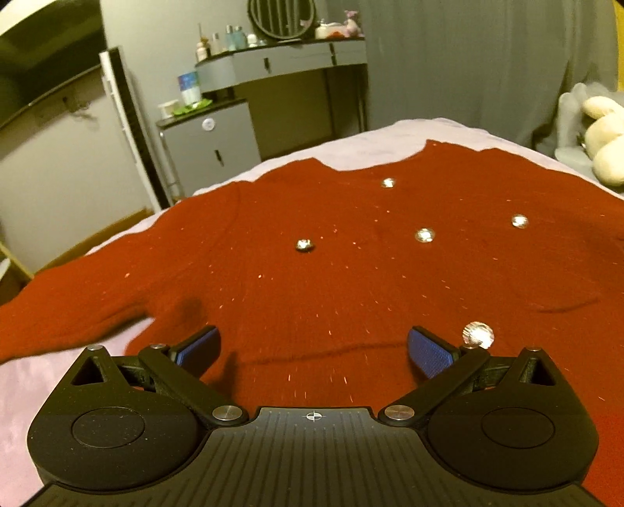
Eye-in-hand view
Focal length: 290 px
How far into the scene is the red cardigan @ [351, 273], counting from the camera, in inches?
Maybe 8.8 inches.
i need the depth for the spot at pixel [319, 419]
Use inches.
Maybe 2.3 inches.
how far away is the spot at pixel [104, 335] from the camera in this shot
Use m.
Its depth is about 0.196 metres.
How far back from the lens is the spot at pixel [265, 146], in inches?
Its depth is about 67.0 inches.
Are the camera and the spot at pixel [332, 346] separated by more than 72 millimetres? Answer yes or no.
Yes
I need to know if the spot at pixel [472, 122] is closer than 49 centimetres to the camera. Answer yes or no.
No
